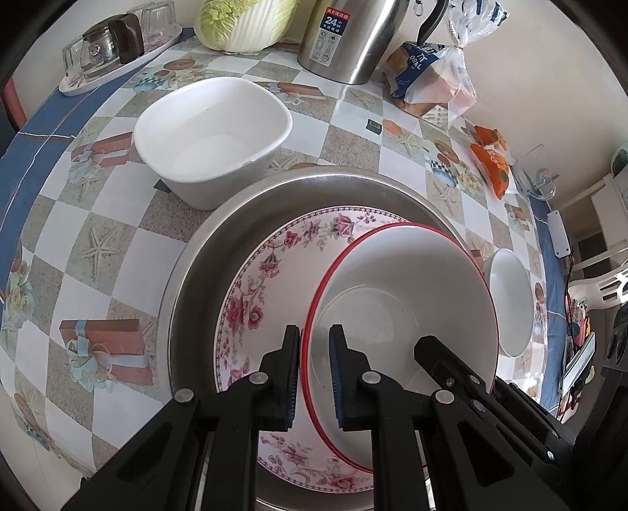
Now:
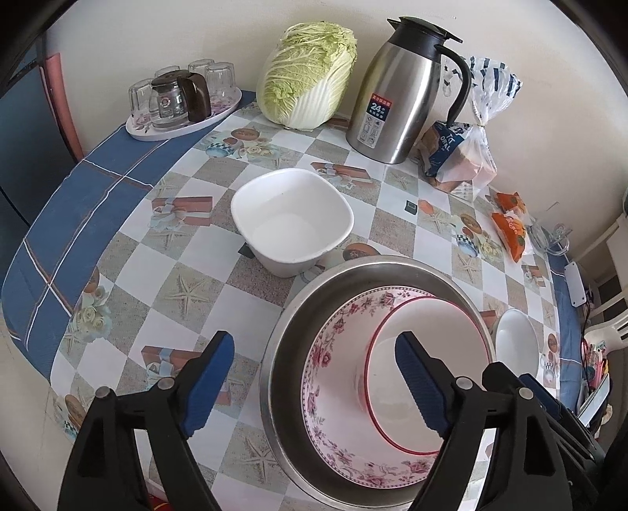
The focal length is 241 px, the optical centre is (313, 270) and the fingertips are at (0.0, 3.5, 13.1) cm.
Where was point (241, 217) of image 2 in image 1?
[146, 139]
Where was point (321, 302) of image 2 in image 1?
[244, 234]
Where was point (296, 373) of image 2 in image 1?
[209, 339]
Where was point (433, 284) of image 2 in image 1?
[407, 207]
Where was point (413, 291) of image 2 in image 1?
[379, 214]
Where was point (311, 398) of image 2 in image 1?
[235, 378]
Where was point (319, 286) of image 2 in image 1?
[238, 207]
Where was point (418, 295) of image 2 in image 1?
[389, 221]
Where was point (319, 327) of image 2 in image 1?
[237, 269]
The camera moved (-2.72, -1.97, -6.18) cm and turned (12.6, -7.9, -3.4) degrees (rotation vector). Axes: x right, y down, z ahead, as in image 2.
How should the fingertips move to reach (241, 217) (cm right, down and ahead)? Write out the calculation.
Match in image 1: (146, 139)
Lens distortion: too large to triangulate
Estimated depth ~ 21.9 cm
Right of the camera ~ -6.8 cm
Down from the camera ~ -5.0 cm
From the fingertips = (right, down, depth) - fingertips = (-6.8, -5.0, 21.9) - (0.0, 3.5, 13.1) = (-6.8, -8.5, 8.8) cm
Between the fingers? no
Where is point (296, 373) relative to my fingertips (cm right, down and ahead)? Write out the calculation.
Match in image 1: (209, 339)
Lens distortion: too large to triangulate
Estimated depth ~ 15.9 cm
Right of the camera ~ -1.2 cm
Down from the camera ~ 7.3 cm
From the fingertips = (right, down, depth) - fingertips = (-1.2, 7.3, 15.9) - (0.0, 3.5, 13.1) = (-1.2, 3.8, 2.8) cm
Between the fingers? no
